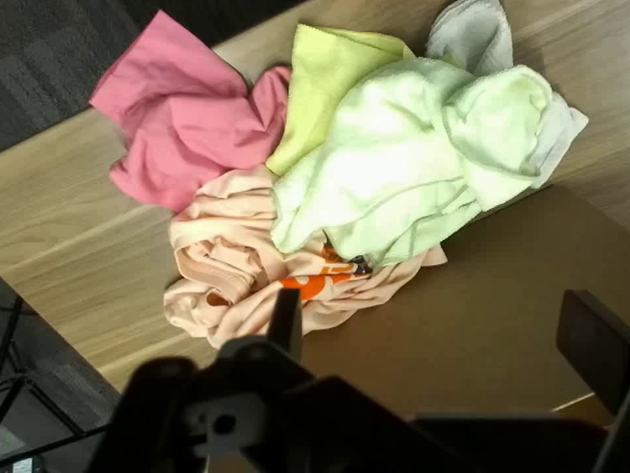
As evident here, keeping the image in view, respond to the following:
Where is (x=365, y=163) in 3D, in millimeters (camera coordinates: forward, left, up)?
(449, -47, 69)

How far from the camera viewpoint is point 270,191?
18.12 inches

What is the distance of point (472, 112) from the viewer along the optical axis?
422 millimetres

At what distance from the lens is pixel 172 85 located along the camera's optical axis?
1.474ft

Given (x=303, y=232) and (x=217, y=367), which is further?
(x=303, y=232)

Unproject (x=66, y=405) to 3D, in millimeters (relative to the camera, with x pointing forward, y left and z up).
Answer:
(1681, 840, -574)

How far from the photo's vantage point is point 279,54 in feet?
1.525

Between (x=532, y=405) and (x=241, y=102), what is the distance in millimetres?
368

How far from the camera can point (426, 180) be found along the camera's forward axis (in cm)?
47.1

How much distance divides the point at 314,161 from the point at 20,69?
1019 millimetres

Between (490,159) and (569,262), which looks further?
(569,262)

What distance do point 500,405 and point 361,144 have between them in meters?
0.261

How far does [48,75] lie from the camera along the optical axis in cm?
116.7

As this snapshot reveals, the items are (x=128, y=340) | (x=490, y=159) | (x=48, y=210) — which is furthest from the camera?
(x=128, y=340)

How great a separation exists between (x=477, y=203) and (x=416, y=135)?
121 millimetres

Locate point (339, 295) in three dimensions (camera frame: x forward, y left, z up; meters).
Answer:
(0.546, -0.028, -0.068)

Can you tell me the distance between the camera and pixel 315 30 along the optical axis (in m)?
0.444

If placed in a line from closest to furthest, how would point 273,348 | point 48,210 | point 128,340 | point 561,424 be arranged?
point 561,424, point 273,348, point 48,210, point 128,340

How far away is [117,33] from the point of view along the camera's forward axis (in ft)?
3.697

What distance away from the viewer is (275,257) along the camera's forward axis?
1.741 ft

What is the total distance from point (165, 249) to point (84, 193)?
101mm

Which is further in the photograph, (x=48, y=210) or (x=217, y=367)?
(x=48, y=210)

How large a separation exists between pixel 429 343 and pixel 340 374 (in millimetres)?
100
